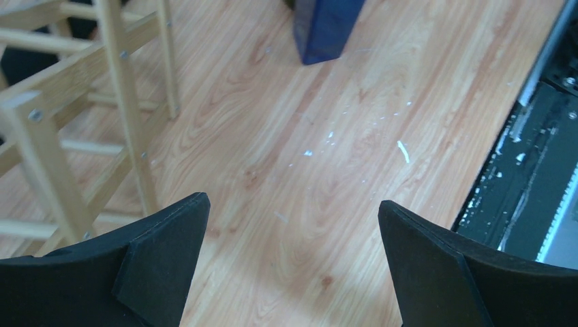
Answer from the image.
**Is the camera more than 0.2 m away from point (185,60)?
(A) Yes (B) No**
(A) Yes

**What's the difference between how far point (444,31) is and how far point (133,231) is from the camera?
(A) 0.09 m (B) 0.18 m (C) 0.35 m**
(C) 0.35 m

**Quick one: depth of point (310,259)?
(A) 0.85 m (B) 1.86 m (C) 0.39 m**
(C) 0.39 m

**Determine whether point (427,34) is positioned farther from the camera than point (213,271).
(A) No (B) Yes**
(B) Yes

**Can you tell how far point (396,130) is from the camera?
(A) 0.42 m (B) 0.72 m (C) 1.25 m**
(A) 0.42 m

